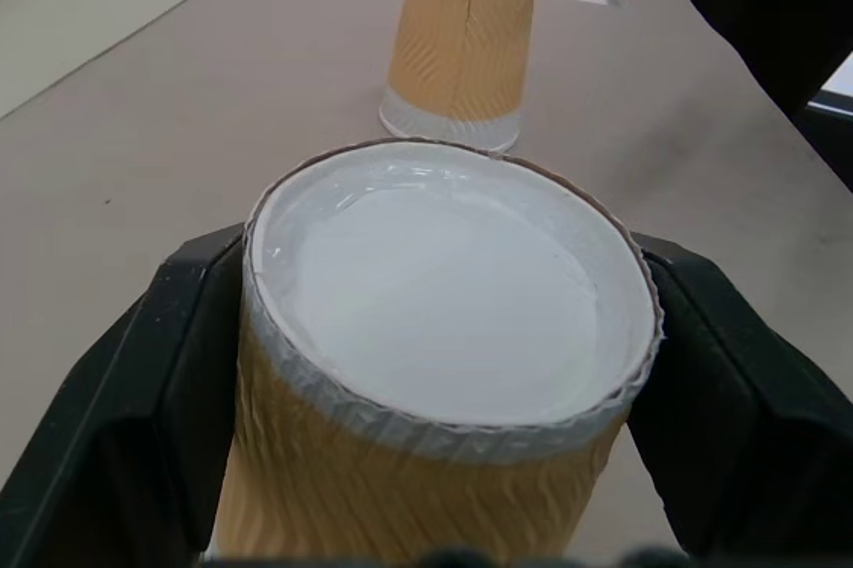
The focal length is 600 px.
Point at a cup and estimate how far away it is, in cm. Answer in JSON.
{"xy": [450, 326], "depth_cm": 7.4}
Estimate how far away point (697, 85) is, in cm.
36.5
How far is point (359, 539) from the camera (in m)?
0.07
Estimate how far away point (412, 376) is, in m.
0.07
